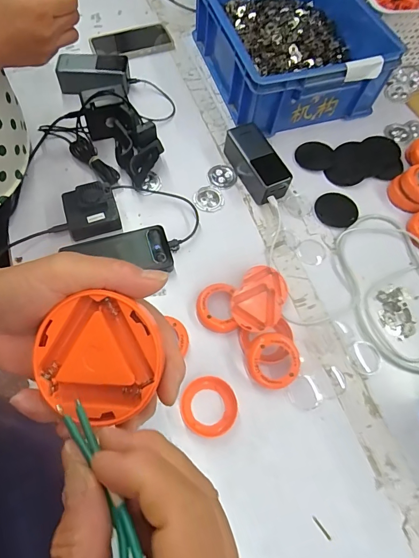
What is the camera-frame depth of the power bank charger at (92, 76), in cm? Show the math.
Edges: (56, 74), (129, 74)
Physical size across the line of sight: about 13.9 cm
Size in the image = 129 - 56 = 73 px
Focal length: about 370 px
Distance from the camera = focal length * physical size / size in the image = 370 * 13.9 / 73 = 70.5 cm
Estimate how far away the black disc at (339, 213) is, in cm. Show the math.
Edges: (314, 210), (358, 210)
Physical size across the line of sight: about 7.1 cm
Size in the image = 358 - 314 = 44 px
Distance from the camera = focal length * physical size / size in the image = 370 * 7.1 / 44 = 59.7 cm
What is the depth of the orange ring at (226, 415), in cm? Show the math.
Edges: (208, 375), (208, 438)
Physical size across the line of sight: about 7.5 cm
Size in the image = 438 - 375 = 63 px
Distance from the camera = focal length * physical size / size in the image = 370 * 7.5 / 63 = 44.0 cm
